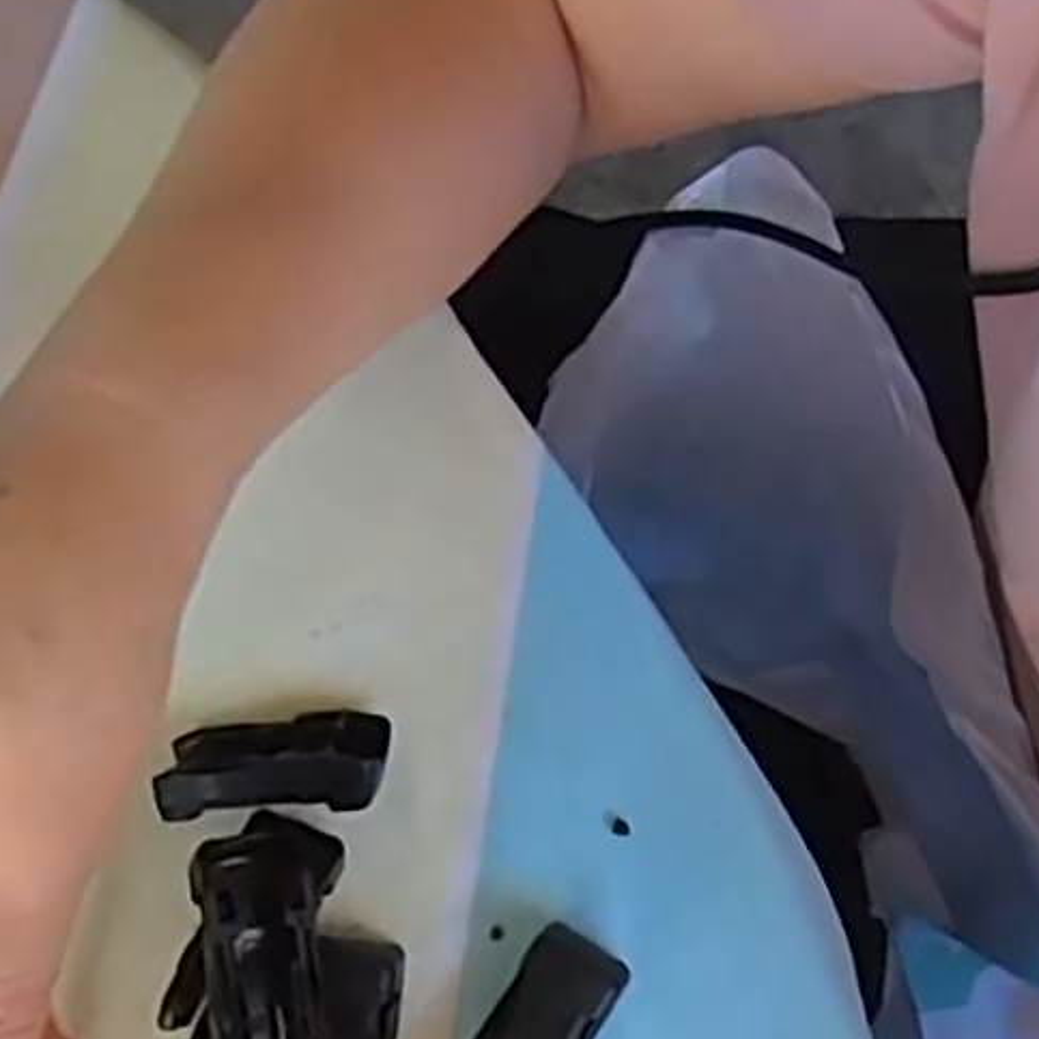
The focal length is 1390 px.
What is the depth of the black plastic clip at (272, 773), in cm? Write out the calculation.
Opposite edges: (154, 777), (387, 762)
Actual size ≈ 4.9 cm
Size in the image = sqrt((387 - 154)^2 + (777 - 762)^2) = 233 px
Depth = focal length * actual size / size in the image = 1390 * 4.9 / 233 = 29.2 cm
